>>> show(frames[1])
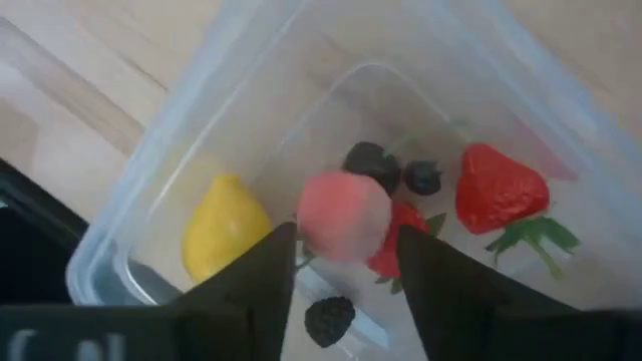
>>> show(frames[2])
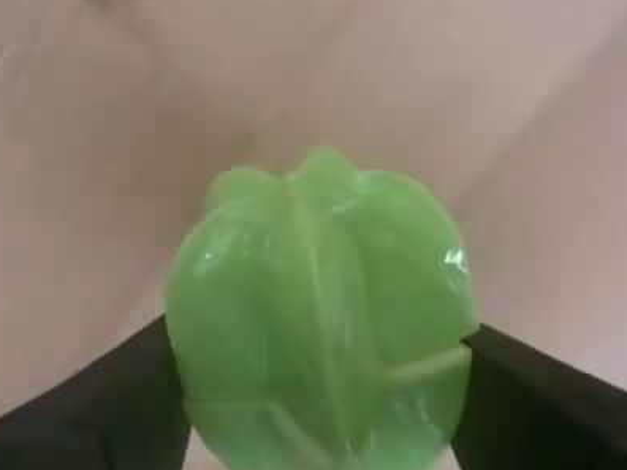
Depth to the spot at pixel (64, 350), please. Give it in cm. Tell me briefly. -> Its depth is about 13.0cm.
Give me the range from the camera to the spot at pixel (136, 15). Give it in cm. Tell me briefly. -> Roughly 10.3cm from the viewpoint.
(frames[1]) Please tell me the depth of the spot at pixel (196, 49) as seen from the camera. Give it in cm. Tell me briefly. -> About 15.0cm from the camera.
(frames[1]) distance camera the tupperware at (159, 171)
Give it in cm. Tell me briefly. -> 18.2cm or so.
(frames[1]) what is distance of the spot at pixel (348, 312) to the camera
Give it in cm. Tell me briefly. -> Maybe 17.6cm.
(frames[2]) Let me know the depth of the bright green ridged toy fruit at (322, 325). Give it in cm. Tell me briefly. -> I'd estimate 7.8cm.
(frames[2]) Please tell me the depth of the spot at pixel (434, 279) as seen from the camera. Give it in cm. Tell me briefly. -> Approximately 8.3cm.
